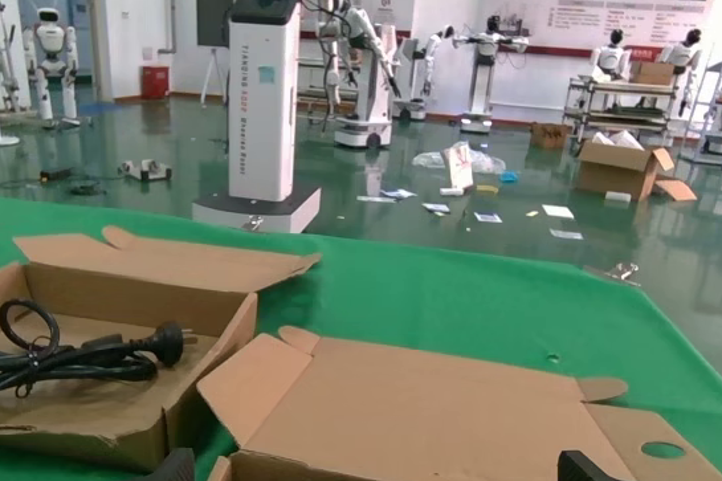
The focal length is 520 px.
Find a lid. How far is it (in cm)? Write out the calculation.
Position in the image: (188, 264)
Edge pixels: (15, 238), (293, 276)
Span in pixels = sqrt((293 - 15)^2 + (276 - 238)^2) = 281 px
Physical span ≈ 31.4 cm
Distance from the camera = focal length * physical span / span in pixels = 520 * 31.4 / 281 = 58.1 cm
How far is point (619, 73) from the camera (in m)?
5.954
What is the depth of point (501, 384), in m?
0.432
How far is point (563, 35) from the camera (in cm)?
648.1
